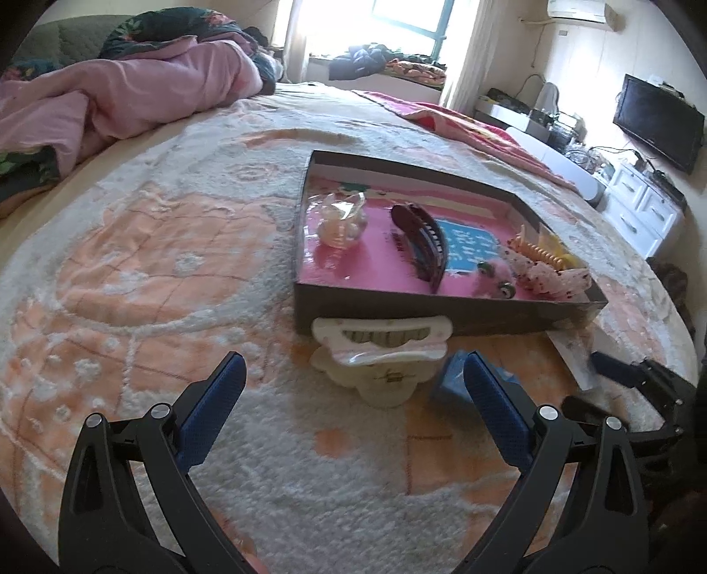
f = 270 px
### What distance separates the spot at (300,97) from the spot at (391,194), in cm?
85.8cm

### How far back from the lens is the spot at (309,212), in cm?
24.7cm

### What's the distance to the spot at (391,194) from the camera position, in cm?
31.7cm

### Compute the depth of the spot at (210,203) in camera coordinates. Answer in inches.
9.7in

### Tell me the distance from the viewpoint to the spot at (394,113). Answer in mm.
856mm

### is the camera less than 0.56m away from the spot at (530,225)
yes

